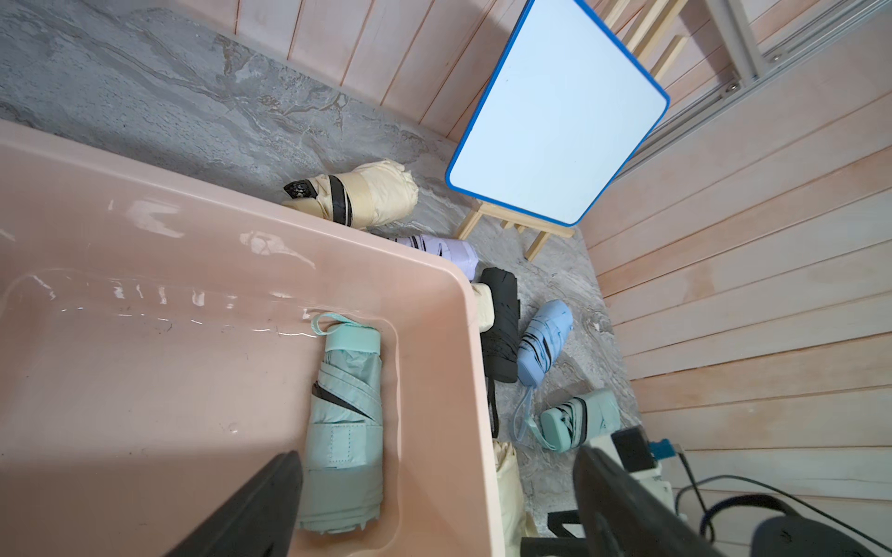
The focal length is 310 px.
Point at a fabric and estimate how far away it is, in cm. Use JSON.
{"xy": [342, 494], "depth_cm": 23.8}
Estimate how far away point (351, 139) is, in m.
0.431
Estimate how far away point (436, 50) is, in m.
0.462
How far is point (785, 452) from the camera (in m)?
0.505
